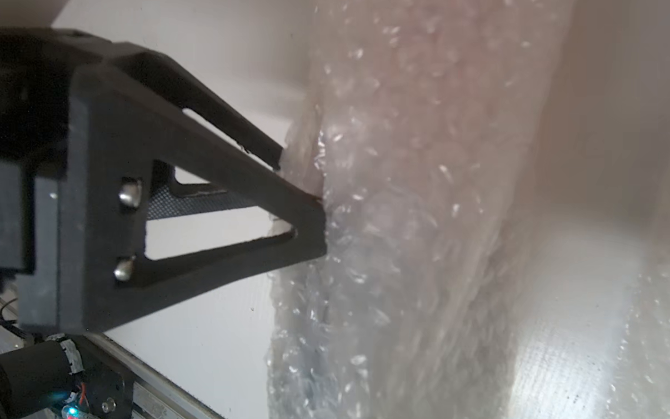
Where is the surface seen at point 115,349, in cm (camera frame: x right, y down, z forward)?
(-21.9, 13.4, 38.1)

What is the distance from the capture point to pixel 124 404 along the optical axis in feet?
1.19

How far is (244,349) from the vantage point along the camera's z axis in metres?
0.28

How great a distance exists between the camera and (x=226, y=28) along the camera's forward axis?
28.0 centimetres

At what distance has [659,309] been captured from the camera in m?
0.15

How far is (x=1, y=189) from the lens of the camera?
9.3cm

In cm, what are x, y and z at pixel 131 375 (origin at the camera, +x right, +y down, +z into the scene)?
(-19.8, 15.3, 36.6)

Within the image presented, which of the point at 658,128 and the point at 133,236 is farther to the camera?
the point at 658,128

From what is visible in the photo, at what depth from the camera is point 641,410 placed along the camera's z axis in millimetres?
156

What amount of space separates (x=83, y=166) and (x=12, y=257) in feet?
0.10

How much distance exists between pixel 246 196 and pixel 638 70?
172mm

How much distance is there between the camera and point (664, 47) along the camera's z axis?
15.4cm

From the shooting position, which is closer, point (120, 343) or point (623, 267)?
point (623, 267)

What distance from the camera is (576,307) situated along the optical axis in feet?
0.56

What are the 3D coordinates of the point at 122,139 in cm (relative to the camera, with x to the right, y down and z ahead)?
(-5.0, -1.5, 9.5)

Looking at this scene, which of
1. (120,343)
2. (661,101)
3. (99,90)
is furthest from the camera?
(120,343)

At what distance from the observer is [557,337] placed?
174 mm

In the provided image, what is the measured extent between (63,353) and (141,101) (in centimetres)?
41.5

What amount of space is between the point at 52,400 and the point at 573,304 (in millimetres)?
478

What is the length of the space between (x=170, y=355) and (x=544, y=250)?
31.0 centimetres

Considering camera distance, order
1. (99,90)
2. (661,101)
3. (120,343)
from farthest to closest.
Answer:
(120,343), (661,101), (99,90)

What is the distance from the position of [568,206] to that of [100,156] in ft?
0.60

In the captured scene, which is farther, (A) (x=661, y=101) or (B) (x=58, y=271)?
(A) (x=661, y=101)
